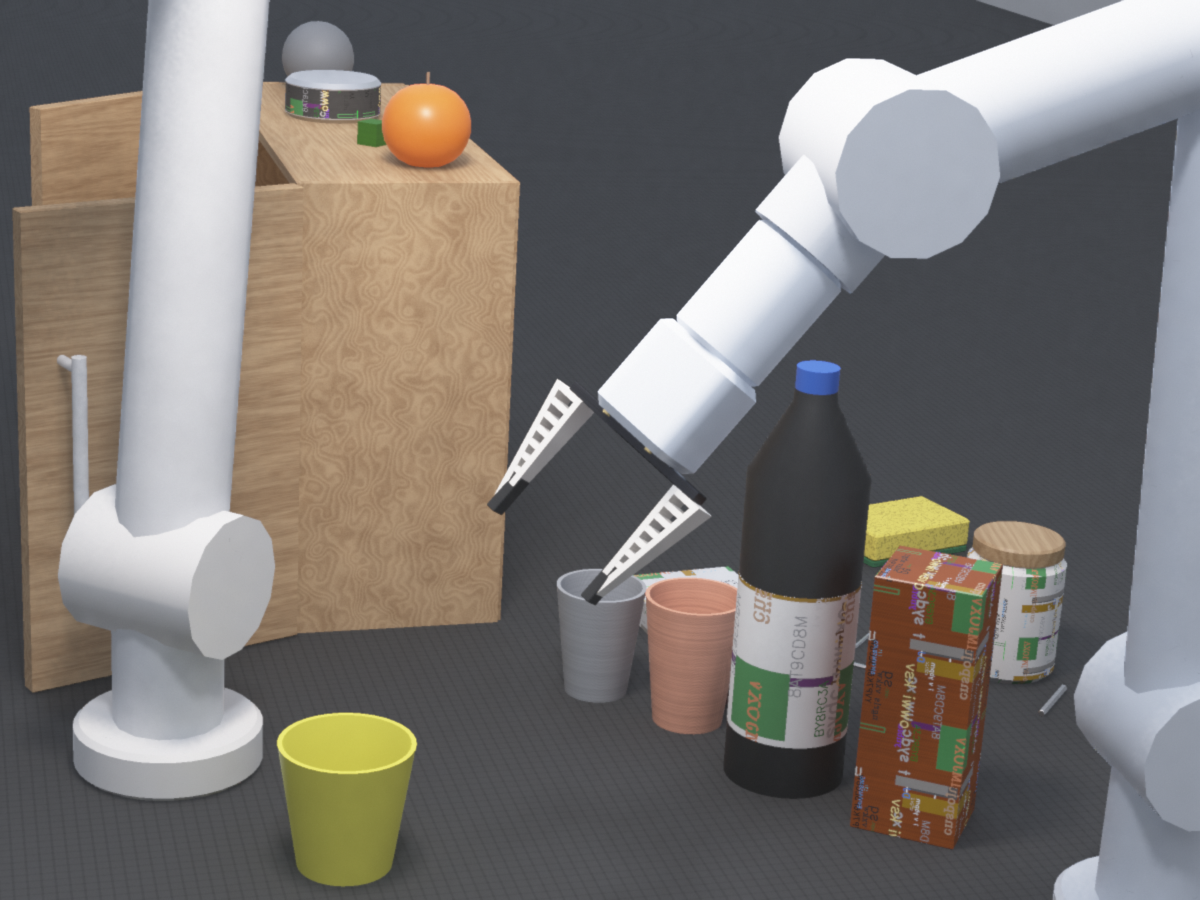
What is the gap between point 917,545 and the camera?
2.102 m

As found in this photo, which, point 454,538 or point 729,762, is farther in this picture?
point 454,538

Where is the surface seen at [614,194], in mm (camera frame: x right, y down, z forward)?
(23, -408, 3614)

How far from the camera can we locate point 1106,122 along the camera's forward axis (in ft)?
4.070

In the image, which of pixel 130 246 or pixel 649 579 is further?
pixel 649 579

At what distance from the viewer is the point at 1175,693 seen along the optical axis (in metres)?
1.361

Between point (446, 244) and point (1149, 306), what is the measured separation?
5.153ft

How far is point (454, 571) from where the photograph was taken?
6.189 feet

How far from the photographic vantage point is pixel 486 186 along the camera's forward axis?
1789 millimetres

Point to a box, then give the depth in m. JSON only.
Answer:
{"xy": [925, 695], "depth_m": 1.544}

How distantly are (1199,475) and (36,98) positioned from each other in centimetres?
321.0

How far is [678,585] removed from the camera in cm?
174.9

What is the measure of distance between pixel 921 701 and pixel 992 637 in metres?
0.075

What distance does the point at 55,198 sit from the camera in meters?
2.027

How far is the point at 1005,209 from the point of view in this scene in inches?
144.56

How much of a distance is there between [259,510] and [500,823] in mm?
372

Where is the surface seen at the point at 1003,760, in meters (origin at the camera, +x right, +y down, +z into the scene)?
(0.305, 0.234, 1.709)

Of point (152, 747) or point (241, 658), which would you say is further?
point (241, 658)
